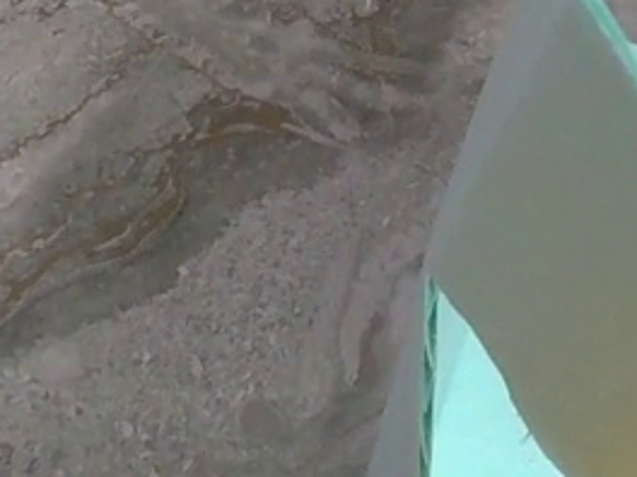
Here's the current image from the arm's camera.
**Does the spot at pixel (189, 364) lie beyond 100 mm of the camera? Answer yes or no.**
yes

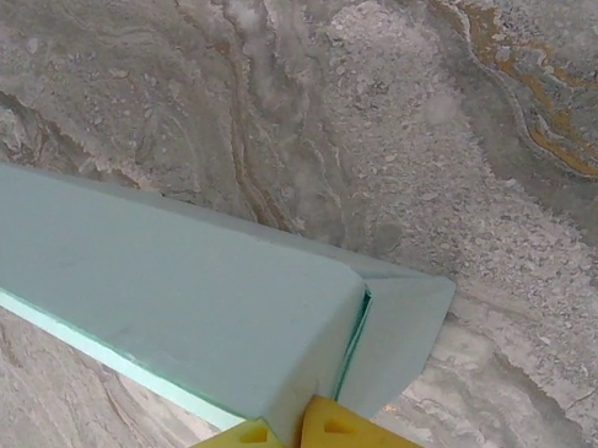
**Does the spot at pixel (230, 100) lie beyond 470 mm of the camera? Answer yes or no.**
no

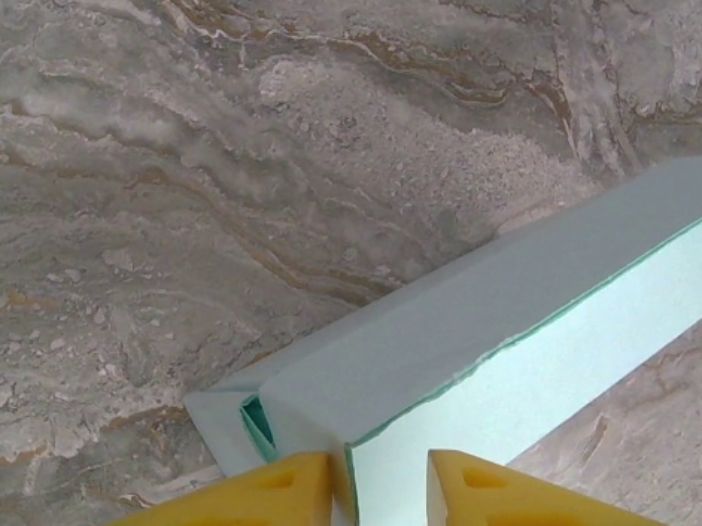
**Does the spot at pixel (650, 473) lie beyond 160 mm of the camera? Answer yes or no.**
yes

